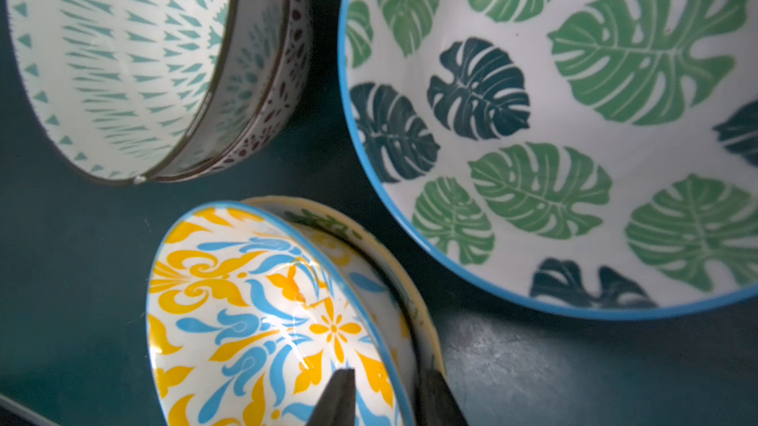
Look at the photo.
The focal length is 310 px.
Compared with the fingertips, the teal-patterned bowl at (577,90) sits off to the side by 7 centimeters right.
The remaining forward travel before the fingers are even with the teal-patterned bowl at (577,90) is 6 centimeters.
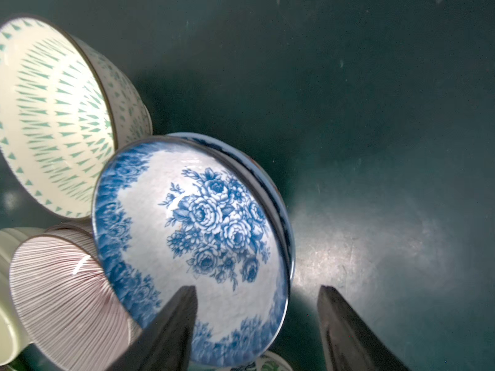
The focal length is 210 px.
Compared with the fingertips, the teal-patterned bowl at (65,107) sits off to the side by 15 centimeters left.
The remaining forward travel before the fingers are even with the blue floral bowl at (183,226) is 6 centimeters.
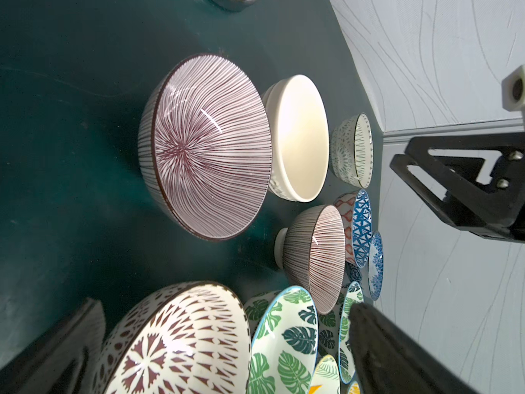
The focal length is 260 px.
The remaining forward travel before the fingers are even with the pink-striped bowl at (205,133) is 14 centimeters.
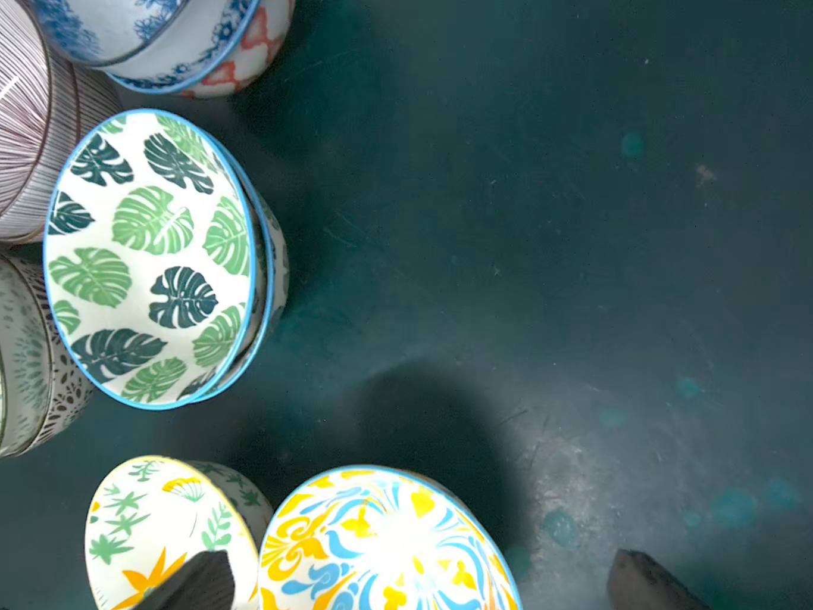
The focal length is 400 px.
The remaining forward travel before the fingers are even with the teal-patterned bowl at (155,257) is 16 centimeters.
